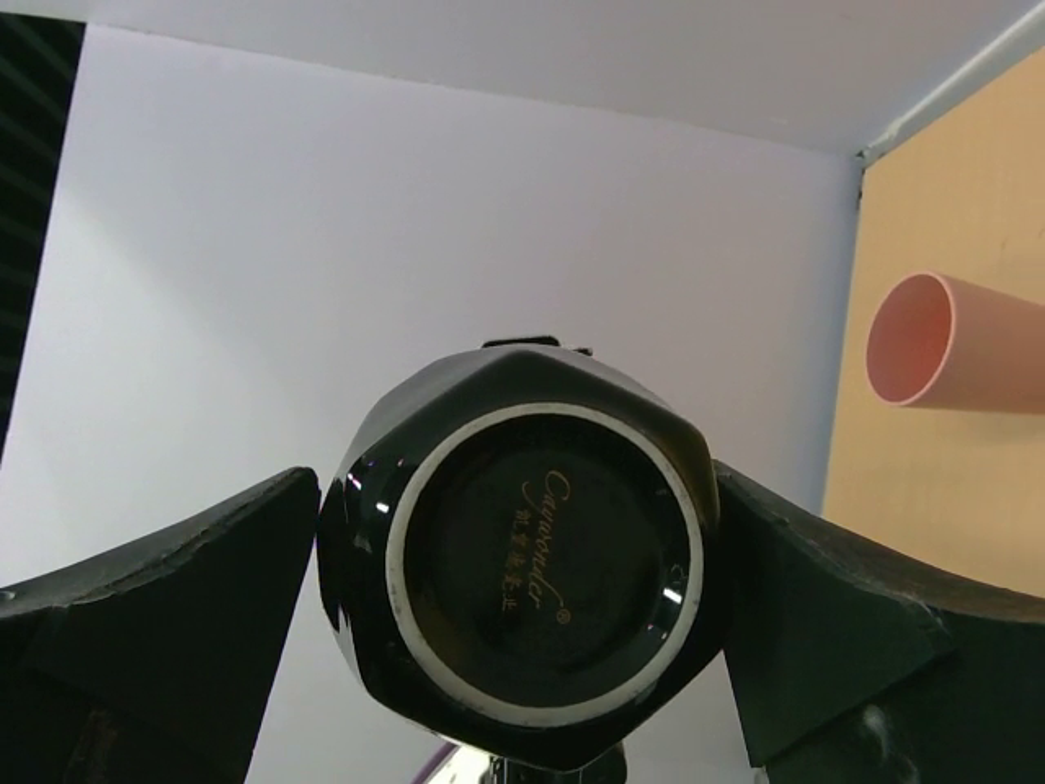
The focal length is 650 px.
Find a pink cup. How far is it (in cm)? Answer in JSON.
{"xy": [952, 343], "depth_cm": 36.0}
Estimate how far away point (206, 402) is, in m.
0.711
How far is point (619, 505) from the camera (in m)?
0.106
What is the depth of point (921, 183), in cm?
62.4
